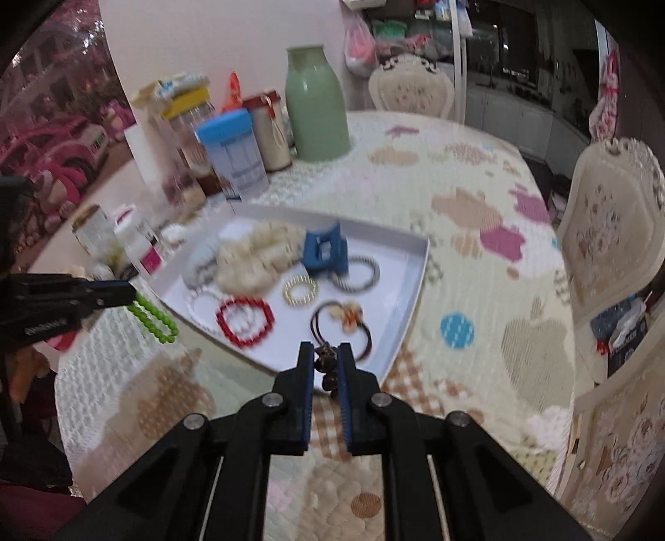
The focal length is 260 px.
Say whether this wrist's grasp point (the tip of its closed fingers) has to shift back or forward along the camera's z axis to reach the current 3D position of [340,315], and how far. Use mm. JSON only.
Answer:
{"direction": "forward", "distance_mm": 138}

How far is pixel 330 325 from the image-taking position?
10.50 inches

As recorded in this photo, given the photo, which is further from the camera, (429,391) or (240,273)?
(240,273)

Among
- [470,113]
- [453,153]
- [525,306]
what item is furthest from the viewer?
[470,113]

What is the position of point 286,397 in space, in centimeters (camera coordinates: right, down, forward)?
(-1.2, 3.9, 8.1)

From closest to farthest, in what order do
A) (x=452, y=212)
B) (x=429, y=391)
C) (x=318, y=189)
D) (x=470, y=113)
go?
(x=429, y=391) → (x=452, y=212) → (x=318, y=189) → (x=470, y=113)

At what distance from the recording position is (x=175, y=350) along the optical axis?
0.912ft

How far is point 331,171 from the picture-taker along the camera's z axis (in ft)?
1.60

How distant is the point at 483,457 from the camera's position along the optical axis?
0.05m

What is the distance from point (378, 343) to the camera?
0.24 metres

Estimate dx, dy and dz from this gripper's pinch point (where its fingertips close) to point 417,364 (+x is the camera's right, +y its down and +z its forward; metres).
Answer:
(0.092, 0.041, 0.096)

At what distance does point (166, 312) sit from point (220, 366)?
0.14 meters

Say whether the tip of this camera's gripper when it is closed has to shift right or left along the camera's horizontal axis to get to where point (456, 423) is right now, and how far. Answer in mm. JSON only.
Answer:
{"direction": "right", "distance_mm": 40}

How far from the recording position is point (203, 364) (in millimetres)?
261

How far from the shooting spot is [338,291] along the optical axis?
0.957 ft

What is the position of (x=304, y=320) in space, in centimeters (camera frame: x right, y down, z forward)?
(-1.8, 3.9, 27.5)

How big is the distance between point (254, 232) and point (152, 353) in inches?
8.62

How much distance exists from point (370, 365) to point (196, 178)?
513 mm

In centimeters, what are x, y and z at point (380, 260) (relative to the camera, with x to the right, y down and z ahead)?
(7.5, -3.0, 31.2)

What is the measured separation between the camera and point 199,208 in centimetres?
48.1

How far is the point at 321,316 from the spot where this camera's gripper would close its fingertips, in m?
0.15

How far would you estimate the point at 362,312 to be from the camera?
10.38 inches

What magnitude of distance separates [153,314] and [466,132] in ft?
2.94

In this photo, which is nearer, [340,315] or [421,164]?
[340,315]

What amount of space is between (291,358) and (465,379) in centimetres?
17.7

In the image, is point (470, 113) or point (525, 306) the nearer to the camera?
point (525, 306)

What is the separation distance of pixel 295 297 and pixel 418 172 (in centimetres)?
36.0
